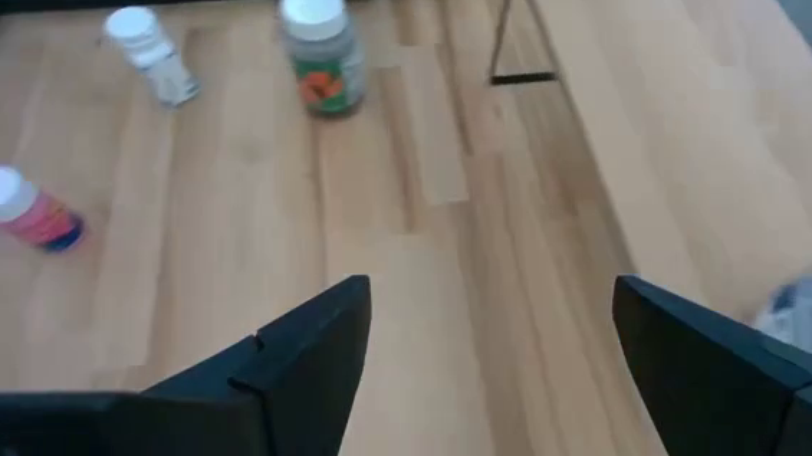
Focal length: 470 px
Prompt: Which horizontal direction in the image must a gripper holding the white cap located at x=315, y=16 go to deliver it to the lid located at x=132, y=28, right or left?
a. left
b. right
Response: a

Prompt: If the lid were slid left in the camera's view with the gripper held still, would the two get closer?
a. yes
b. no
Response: b

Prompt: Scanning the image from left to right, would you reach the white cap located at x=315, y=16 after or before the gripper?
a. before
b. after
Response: a

